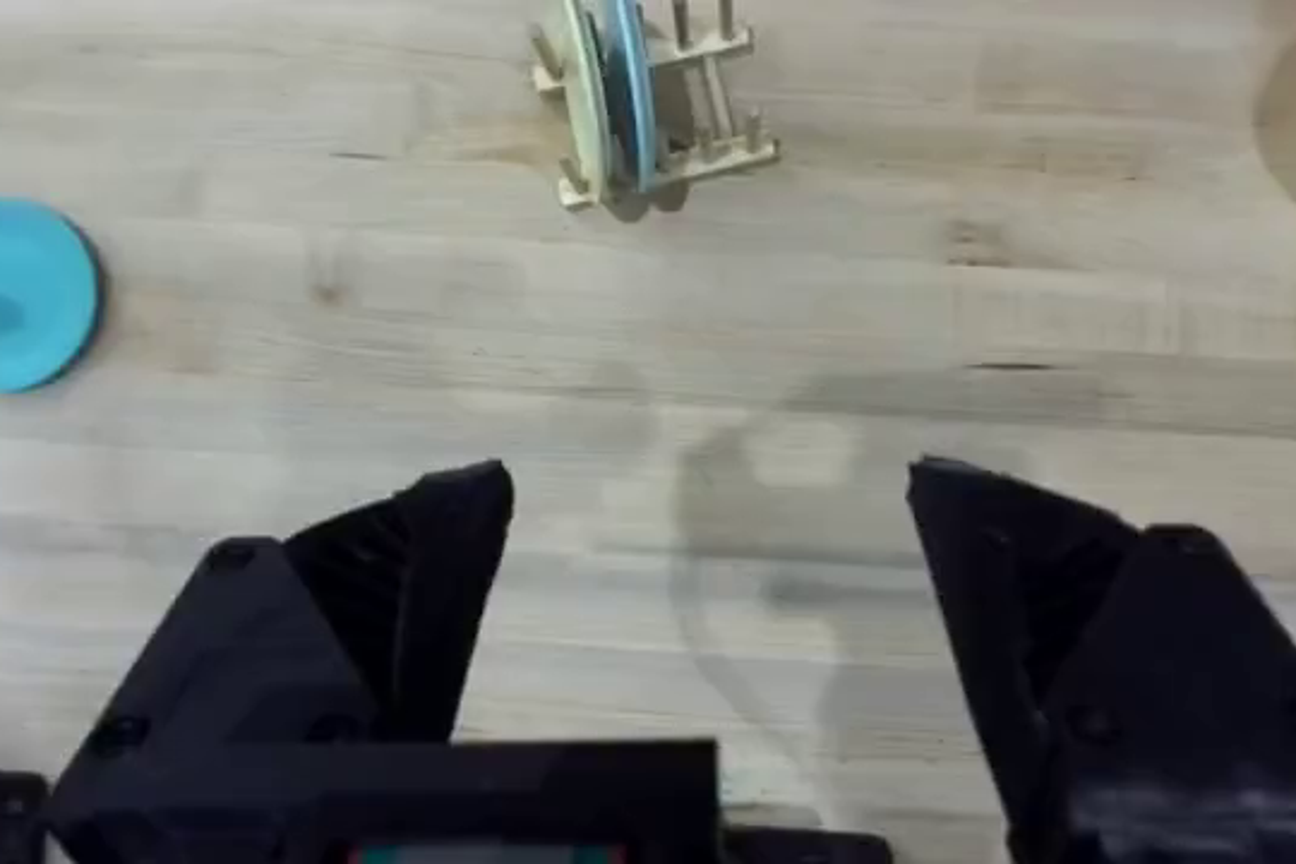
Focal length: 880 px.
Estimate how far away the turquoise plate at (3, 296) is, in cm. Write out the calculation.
True span ≈ 11.5 cm
Edges: (15, 200), (15, 392)
Span in pixels = 392 - 200 = 192 px
Distance = focal length · true span / span in pixels = 880 · 11.5 / 192 = 52.7 cm
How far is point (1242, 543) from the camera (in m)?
0.51
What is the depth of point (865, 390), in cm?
51.4
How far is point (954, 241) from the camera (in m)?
0.52
